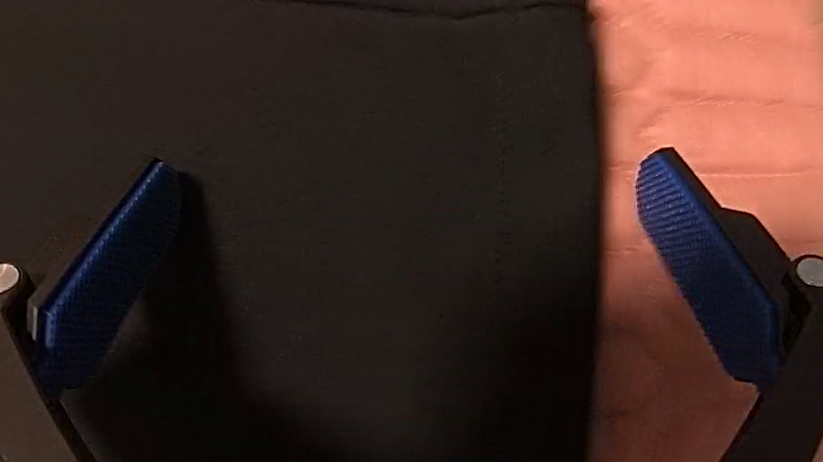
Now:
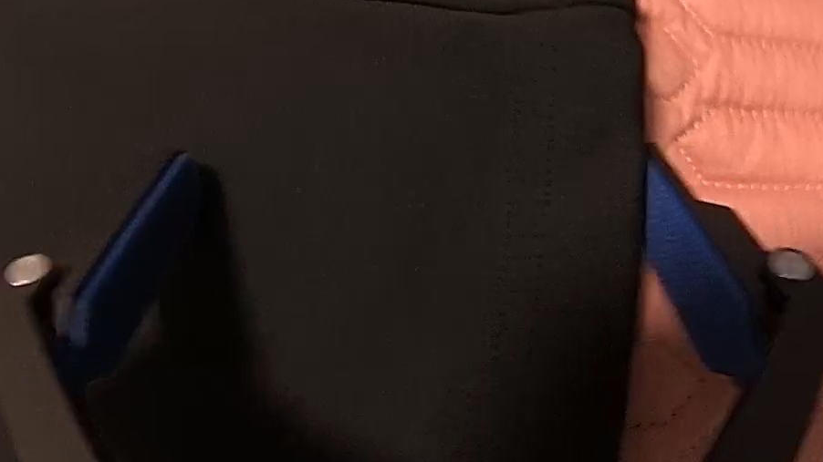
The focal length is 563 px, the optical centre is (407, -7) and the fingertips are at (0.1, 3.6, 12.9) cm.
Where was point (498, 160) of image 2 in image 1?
[457, 161]
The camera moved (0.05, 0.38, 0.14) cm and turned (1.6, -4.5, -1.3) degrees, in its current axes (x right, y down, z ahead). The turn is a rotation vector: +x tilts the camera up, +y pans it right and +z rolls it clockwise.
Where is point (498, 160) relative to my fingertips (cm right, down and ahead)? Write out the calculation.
Same point in image 1: (457, 161)
Lens distortion: small
With the camera's turn undone = (457, 161) rotated by (-1.6, 4.5, 1.3) degrees = (499, 182)
Parallax in y = 182 − 160 = 22 px
Pixels from centre = 182 − (-7) = 189 px
Depth = (focal length × move down − pixels from centre × move ahead) ÷ parallax = (563 × 0.38 − 189 × 0.14) ÷ 22 = (213.94 − 26.46) ÷ 22 = 187.48 ÷ 22 = 8.5 cm
Right of the camera = (x − centre x) × depth ÷ focal length = (498 − 407) × 8.5 ÷ 563 = 1.4 cm
Down from the camera = (y − centre y) × depth ÷ focal length = (160 − (-7)) × 8.5 ÷ 563 = 2.5 cm
Offset = (right, down, depth) − fingertips = (1.4, 2.5, 8.5) − (0.1, 3.6, 12.9) = (1.3, -1.1, -4.4) cm
Between the fingers? no
